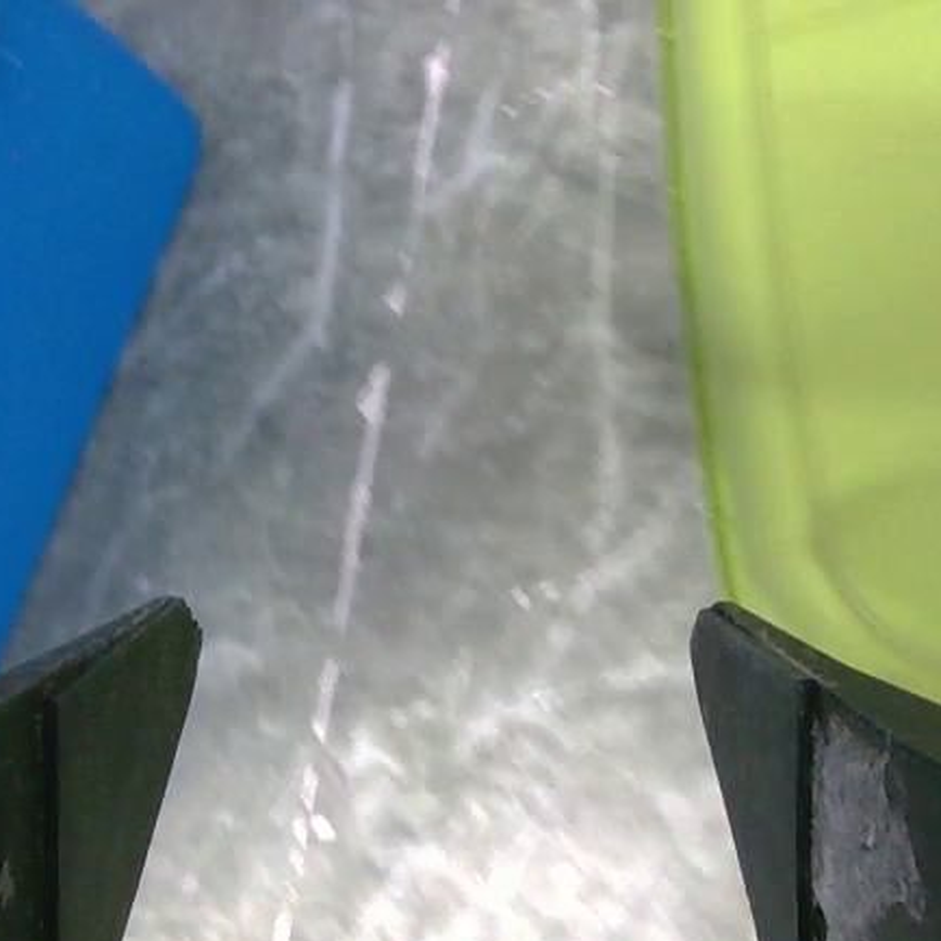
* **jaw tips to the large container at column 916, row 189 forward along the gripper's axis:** 14.3 cm.
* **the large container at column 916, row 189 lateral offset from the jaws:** Right by 12.8 cm.
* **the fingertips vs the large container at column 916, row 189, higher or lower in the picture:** Lower.
